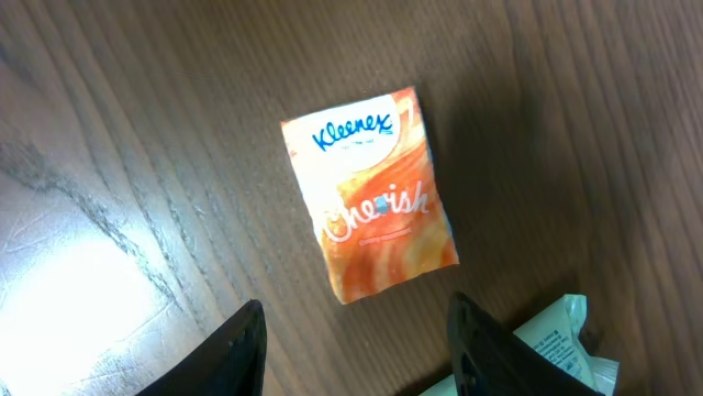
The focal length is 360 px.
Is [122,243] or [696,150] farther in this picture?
[696,150]

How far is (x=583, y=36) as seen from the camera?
6.99 inches

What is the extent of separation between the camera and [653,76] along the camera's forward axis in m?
0.187

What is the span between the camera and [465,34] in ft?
0.543

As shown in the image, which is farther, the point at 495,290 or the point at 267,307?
the point at 495,290

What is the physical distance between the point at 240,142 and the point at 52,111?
71mm

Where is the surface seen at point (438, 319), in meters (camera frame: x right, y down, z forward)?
(0.044, 0.059, 0.171)

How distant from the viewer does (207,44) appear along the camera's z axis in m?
0.145

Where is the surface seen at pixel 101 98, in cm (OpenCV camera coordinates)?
(-9.7, -3.9, 13.9)

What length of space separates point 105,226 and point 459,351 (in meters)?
0.139

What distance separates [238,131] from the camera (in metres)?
0.149

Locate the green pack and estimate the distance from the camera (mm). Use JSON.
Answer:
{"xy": [549, 341], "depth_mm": 161}

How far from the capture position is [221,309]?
15.2cm

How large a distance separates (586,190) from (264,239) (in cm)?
16.3

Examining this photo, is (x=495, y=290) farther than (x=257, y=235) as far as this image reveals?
Yes

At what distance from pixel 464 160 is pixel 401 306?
75 mm

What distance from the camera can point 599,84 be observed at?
181 mm

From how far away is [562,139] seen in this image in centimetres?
17.9
